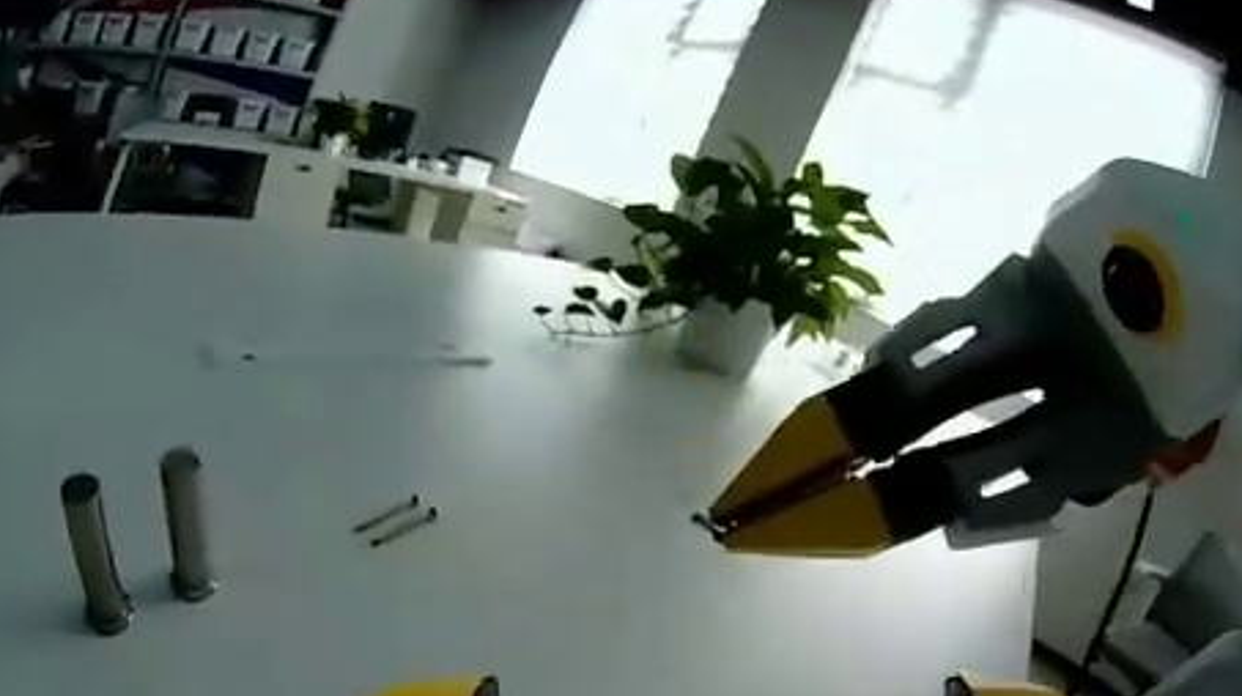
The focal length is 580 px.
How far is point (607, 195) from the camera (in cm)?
328.6
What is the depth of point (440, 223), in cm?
295.3
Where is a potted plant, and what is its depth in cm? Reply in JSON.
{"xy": [749, 253], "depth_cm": 81.1}
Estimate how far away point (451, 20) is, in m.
3.933
